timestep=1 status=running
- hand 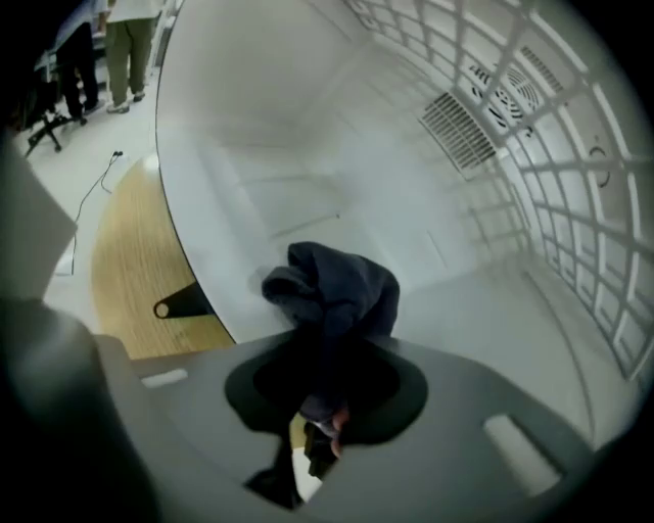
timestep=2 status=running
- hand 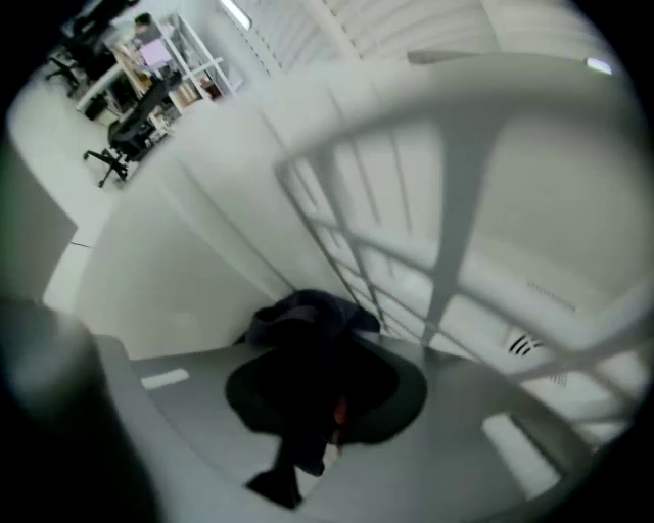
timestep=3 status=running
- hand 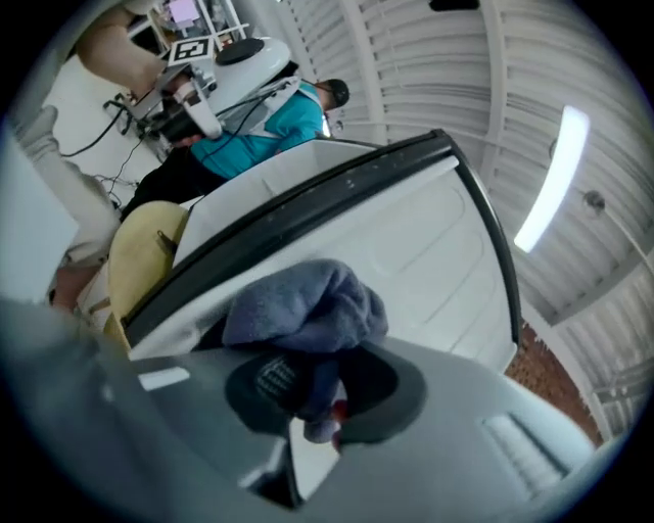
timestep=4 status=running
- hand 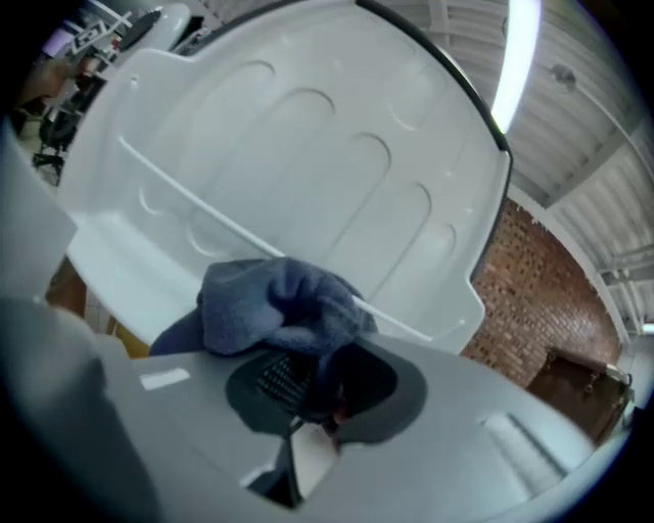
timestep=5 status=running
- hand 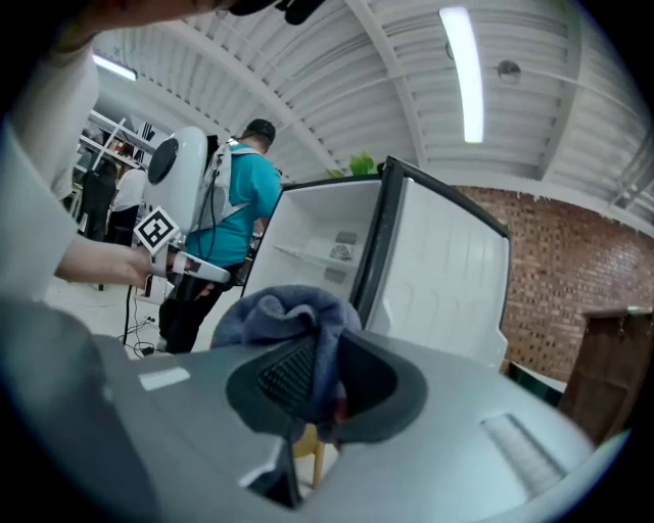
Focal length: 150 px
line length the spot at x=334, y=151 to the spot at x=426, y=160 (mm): 1474
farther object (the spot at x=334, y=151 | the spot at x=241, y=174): spot at x=334, y=151
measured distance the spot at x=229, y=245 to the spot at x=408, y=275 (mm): 768
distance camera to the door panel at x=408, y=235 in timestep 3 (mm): 127
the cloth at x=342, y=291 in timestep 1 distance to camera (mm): 104
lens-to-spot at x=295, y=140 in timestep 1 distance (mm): 209
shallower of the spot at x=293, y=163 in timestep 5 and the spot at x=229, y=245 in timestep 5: spot at x=229, y=245 in timestep 5
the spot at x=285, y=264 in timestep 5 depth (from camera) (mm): 591
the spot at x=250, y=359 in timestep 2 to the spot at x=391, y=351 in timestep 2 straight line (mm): 68
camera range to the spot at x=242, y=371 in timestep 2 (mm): 52
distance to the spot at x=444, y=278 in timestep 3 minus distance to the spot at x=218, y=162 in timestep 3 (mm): -405
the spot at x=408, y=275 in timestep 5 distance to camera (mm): 240
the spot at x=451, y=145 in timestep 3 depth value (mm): 135
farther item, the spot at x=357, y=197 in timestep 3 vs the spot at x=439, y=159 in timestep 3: spot at x=439, y=159 in timestep 3
